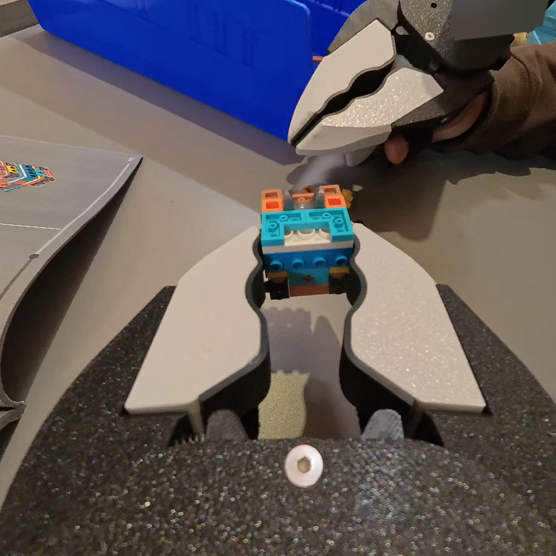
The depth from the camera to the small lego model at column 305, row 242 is 11 centimetres.
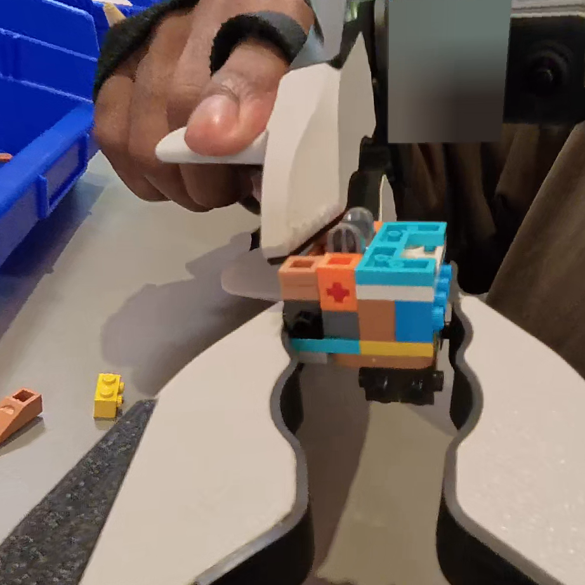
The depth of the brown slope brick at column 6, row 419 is 20 centimetres.
